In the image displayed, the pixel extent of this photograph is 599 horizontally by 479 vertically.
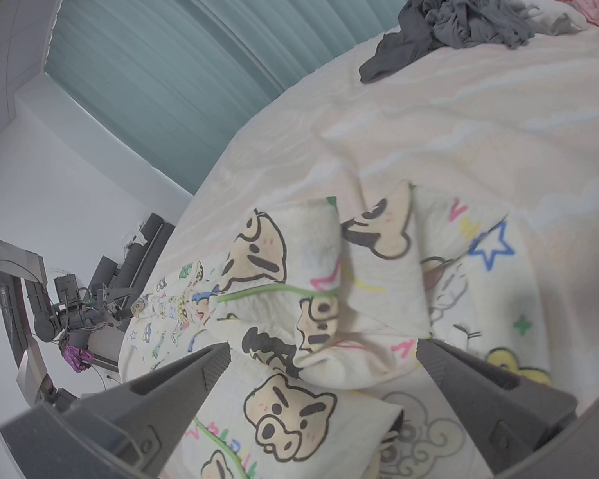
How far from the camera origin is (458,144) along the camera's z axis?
0.112 meters

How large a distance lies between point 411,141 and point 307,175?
0.108 metres

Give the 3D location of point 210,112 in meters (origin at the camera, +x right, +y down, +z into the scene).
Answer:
(-0.762, -1.058, 1.481)

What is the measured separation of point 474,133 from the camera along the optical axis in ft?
0.344

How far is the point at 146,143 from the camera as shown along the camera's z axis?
67.99 inches

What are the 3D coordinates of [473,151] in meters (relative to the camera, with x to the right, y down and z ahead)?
(0.115, -0.061, 0.100)

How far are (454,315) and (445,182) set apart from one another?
82 mm

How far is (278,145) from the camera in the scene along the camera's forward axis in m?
0.383

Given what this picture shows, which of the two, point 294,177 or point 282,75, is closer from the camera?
point 294,177

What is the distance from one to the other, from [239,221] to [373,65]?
35.5 cm

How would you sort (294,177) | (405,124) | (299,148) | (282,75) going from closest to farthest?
1. (405,124)
2. (294,177)
3. (299,148)
4. (282,75)

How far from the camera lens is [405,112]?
16.6cm

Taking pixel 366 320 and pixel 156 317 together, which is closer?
pixel 366 320

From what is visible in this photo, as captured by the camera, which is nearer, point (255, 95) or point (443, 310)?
point (443, 310)

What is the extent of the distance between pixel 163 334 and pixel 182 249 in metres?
0.260

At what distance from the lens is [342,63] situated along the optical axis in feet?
1.937

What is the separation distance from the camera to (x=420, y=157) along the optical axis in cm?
13.0

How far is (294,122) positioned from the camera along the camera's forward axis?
1.378 feet

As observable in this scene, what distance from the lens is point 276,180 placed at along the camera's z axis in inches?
10.62

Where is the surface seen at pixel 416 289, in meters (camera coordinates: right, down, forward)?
(0.053, 0.023, 0.082)

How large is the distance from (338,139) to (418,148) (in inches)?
3.86

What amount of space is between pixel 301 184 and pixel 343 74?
481 mm

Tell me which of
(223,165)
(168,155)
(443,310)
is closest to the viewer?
(443,310)
